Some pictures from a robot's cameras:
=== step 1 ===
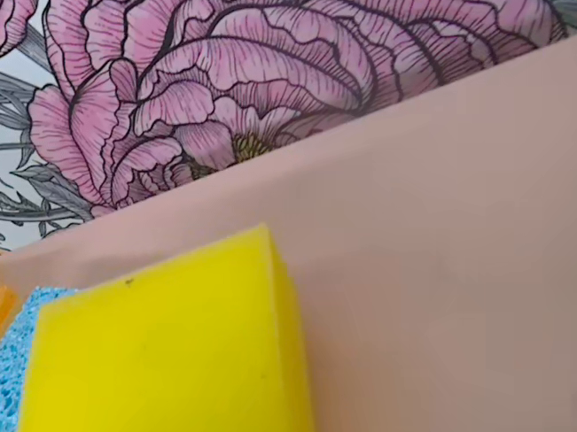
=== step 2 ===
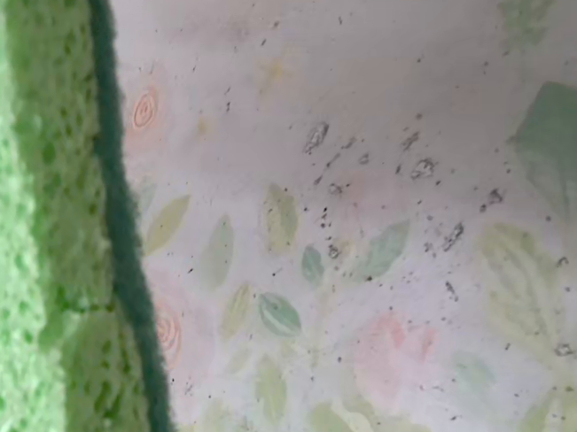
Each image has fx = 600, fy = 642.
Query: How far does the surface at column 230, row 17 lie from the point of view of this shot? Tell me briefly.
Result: About 17.3 inches from the camera.
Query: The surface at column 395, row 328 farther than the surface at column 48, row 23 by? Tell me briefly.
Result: Just about 8.6 inches.
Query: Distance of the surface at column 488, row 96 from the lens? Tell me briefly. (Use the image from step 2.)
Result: 11.9 inches, roughly.
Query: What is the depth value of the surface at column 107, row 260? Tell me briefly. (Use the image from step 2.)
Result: Somewhere near 3.1 inches.
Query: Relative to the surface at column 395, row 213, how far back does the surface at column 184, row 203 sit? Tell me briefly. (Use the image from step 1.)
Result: The surface at column 184, row 203 sits 2.5 inches further back.
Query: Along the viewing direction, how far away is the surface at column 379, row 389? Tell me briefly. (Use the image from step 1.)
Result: It's about 5.7 inches away.
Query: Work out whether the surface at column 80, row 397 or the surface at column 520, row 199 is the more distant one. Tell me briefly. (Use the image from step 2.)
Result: It's the surface at column 520, row 199.
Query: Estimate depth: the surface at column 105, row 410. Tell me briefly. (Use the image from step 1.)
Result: Close to 5.3 inches.
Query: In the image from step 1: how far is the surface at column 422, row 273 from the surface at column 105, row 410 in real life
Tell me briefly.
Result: Roughly 3.4 inches in a straight line.
